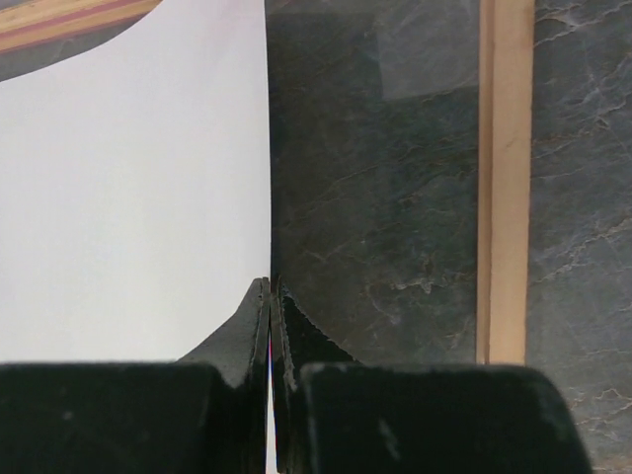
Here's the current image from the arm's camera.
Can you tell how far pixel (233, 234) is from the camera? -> 24 centimeters.
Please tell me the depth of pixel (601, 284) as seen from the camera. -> 21 centimeters.
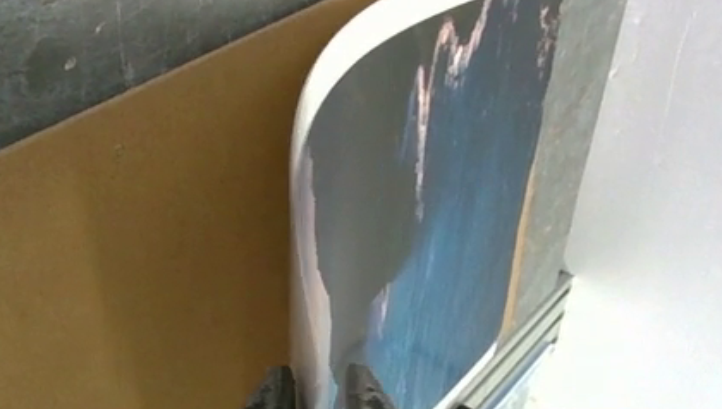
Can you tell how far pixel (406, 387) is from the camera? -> 44 centimeters.
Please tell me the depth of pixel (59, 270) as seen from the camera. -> 20 centimeters.
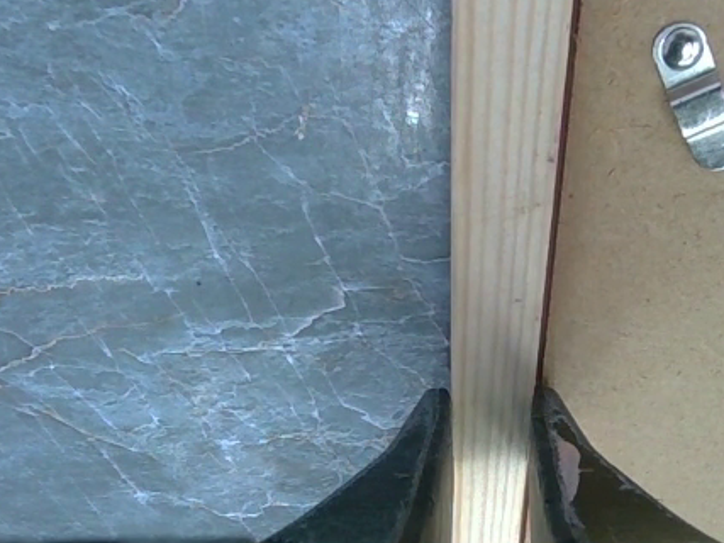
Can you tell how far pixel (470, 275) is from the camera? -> 14 centimeters.
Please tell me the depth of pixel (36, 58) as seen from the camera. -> 14 centimeters.
